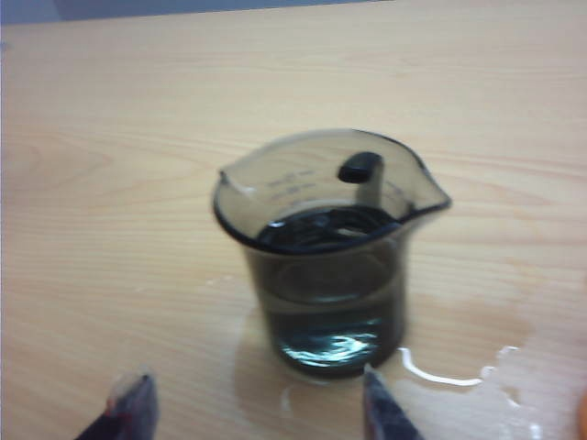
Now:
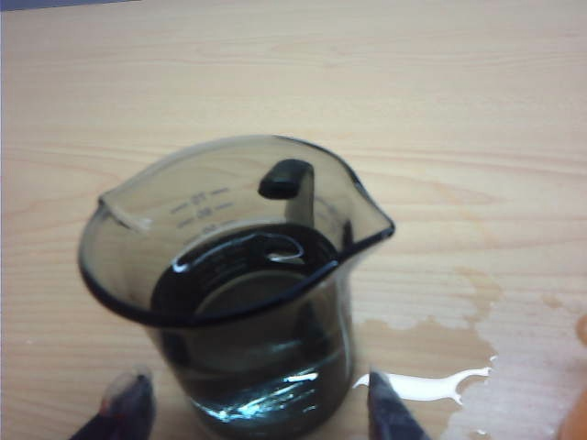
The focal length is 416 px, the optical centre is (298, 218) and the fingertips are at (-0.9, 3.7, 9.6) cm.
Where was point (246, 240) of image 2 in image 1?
[322, 215]
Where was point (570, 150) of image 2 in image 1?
out of view
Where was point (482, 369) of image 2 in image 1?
[519, 341]
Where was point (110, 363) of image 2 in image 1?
[202, 308]
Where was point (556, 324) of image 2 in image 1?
out of view
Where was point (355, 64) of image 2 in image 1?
[425, 75]
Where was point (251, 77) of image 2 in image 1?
[326, 83]
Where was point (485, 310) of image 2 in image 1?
[528, 294]
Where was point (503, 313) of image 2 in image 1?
[544, 297]
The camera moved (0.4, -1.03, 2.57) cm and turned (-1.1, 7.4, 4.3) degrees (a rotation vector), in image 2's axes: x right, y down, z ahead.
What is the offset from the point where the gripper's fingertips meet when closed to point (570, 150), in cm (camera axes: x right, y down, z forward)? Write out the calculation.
Match in image 1: out of view, so can't triangulate
Depth by eye ≈ 18.9 cm
Right of the camera = (x − centre x) × depth ÷ focal length = (570 − 298) × 18.9 ÷ 416 = 12.4 cm
Down from the camera = (y − centre y) × depth ÷ focal length = (150 − 218) × 18.9 ÷ 416 = -3.1 cm
Offset = (right, down, depth) − fingertips = (12.4, -3.1, 18.9) − (-0.9, 3.7, 9.6) = (13.3, -6.8, 9.3) cm
Would the fingertips close on that exact spot? no
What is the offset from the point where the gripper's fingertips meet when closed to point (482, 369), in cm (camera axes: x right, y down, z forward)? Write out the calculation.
Match in image 1: (519, 341)
Lens distortion: small
Without the rotation = (519, 341) rotated by (1.1, -7.4, -4.3) degrees = (461, 312)
Disparity in y = 312 − 369 = -57 px
Pixels from centre = 312 − 218 = 94 px
Depth = (focal length × move down − pixels from centre × move ahead) ÷ disparity = (416 × (-1.03) − 94 × 2.57) ÷ (-57) = (-428.48 − 241.58) ÷ (-57) = -670.06 ÷ (-57) = 11.8 cm
Right of the camera = (x − centre x) × depth ÷ focal length = (482 − 298) × 11.8 ÷ 416 = 5.2 cm
Down from the camera = (y − centre y) × depth ÷ focal length = (369 − 218) × 11.8 ÷ 416 = 4.3 cm
Offset = (right, down, depth) − fingertips = (5.2, 4.3, 11.8) − (-0.9, 3.7, 9.6) = (6.1, 0.6, 2.2) cm
Would the fingertips close on that exact spot? no
